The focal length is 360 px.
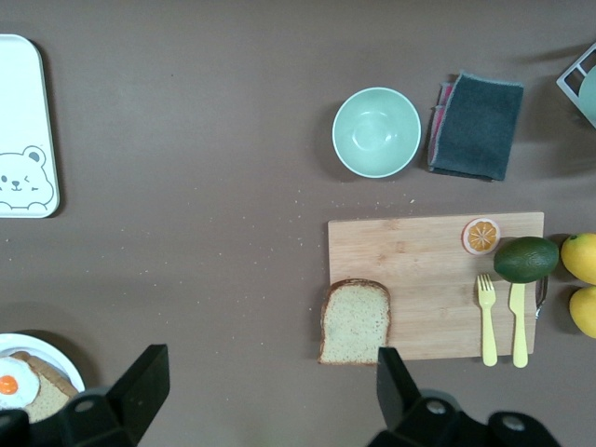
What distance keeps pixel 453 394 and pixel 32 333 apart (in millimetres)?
736

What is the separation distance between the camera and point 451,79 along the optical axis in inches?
20.55

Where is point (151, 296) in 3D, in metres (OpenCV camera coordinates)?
(-0.248, 0.119, 0.597)

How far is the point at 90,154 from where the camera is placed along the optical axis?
0.55 metres

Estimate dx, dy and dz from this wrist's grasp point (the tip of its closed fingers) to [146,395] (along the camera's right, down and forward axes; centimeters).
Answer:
(-4.4, 0.1, -3.6)

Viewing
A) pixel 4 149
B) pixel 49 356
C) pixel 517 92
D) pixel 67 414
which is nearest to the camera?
pixel 67 414

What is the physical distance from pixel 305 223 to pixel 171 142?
0.24m

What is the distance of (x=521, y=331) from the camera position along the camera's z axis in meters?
0.57

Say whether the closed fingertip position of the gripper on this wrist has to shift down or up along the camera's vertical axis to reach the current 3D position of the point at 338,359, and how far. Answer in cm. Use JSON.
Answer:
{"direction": "down", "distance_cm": 15.7}

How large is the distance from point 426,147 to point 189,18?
15.52 inches

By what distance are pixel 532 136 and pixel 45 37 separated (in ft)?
2.41

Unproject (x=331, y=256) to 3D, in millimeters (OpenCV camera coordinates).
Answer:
(49, 49, 563)

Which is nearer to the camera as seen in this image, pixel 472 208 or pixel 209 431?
pixel 472 208

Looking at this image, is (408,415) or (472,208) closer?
(408,415)

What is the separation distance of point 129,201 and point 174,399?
356mm

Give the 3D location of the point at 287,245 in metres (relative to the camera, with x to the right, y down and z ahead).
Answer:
(-0.021, 0.032, 0.576)

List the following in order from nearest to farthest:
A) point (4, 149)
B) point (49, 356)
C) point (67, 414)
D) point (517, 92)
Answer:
point (67, 414) → point (517, 92) → point (4, 149) → point (49, 356)

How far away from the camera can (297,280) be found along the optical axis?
587mm

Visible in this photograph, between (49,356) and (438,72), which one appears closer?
(438,72)

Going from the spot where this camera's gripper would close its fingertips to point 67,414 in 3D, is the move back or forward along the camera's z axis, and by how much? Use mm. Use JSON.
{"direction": "back", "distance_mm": 62}

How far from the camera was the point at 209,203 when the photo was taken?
1.855 ft

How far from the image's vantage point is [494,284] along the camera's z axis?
0.56m

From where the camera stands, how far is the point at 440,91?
1.722 ft

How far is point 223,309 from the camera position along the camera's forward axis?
1.965ft

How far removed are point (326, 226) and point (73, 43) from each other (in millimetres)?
464

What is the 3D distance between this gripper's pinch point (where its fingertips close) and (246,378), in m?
0.51

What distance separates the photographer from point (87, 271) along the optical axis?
1.940 feet
